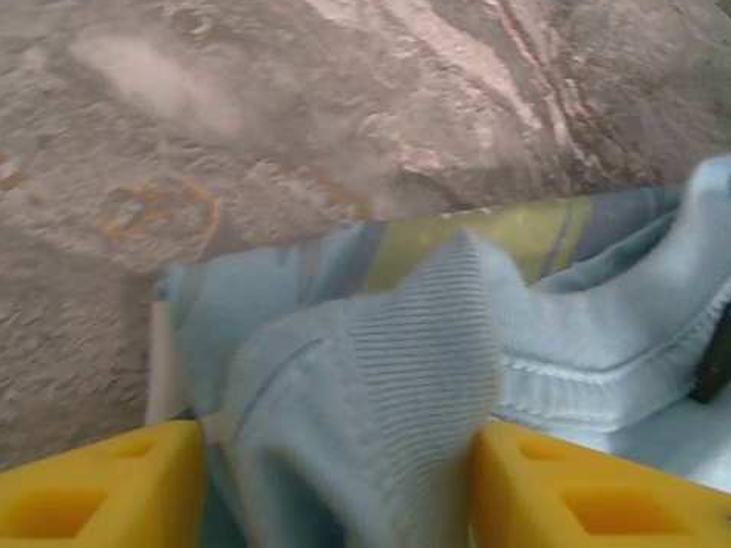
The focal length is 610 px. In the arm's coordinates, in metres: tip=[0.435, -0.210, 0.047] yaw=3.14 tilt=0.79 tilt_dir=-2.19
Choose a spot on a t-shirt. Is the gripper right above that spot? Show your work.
T-shirt: pixel (365, 382)
Where the gripper would land: (334, 455)
Gap right in the image ≈ -0.004 m
Gap up in the image ≈ 0.012 m
Image right, in the arm's axes = (cos(yaw), sin(yaw)) = (cos(3.14), sin(3.14)) = (-1.000, 0.002)
Image up, in the arm's axes = (-sin(yaw), cos(yaw)) = (-0.002, -1.000)
Move = gap right × image right + gap up × image up = -0.004 × (-1.000, 0.002) + 0.012 × (-0.002, -1.000) = (0.004, -0.012) m
New position = tip + move = (0.435, -0.210) + (0.004, -0.012) = (0.439, -0.222) m
Length of the move = √(0.004² + (-0.012)²) = 0.013 m
Lined up (within 0.02 m)? 0.013 < 0.02, so yes
